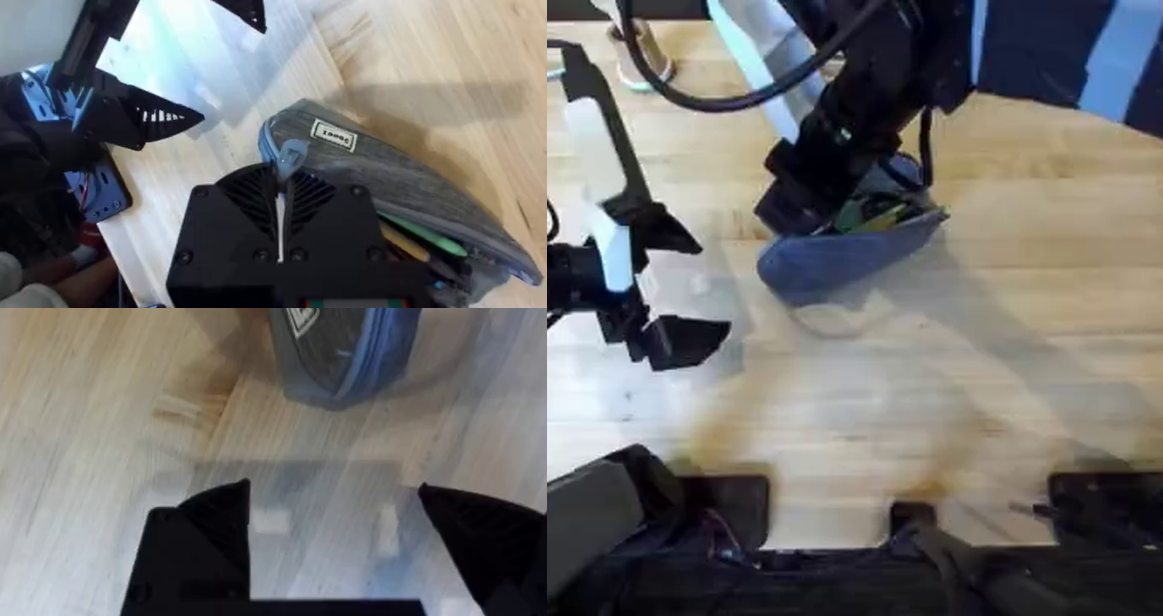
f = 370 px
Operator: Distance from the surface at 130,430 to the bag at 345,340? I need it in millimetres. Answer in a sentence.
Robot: The actual distance between the bag at 345,340 and the surface at 130,430 is close to 159 mm.
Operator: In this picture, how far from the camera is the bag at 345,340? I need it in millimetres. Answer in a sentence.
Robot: The bag at 345,340 is at a depth of 186 mm.
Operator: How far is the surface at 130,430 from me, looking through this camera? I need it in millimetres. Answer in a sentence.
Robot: Relative to the camera, the surface at 130,430 sits at a depth of 256 mm.
